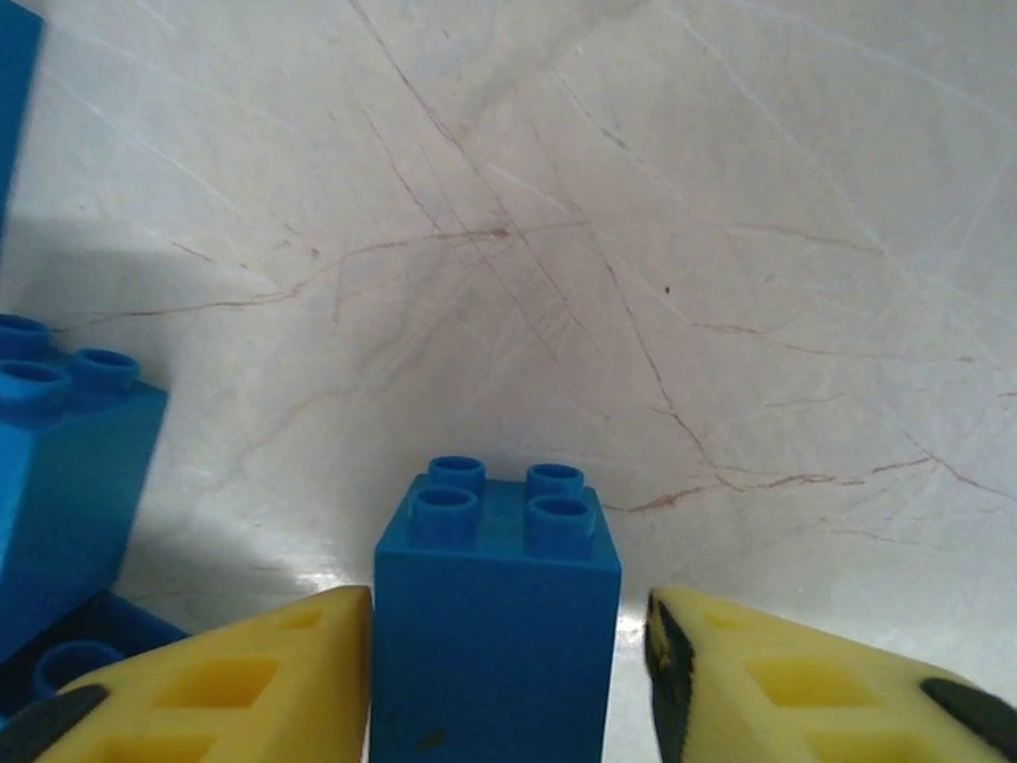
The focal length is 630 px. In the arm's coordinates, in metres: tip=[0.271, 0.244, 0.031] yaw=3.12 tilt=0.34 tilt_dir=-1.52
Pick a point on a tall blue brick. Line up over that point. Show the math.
Tall blue brick: pixel (493, 555)
Where the gripper would land: (511, 619)
Offset right in the picture: about -0.001 m
Offset up in the picture: about 0.015 m
Picture right, in the arm's axes = (cos(yaw), sin(yaw)) = (cos(3.12), sin(3.12)) = (-1.000, 0.022)
Picture up, in the arm's axes = (-sin(yaw), cos(yaw)) = (-0.022, -1.000)
Move = offset right * picture right + offset up * picture up = -0.001 * (-1.000, 0.022) + 0.015 * (-0.022, -1.000) = (0.001, -0.015) m
Goal = tip + move = (0.271, 0.244) + (0.001, -0.015) = (0.272, 0.229) m
Distance to move = sqrt(0.001^2 + (-0.015)^2) = 0.015 m
Lined up already (within 0.02 m)? 0.015 < 0.02, so yes
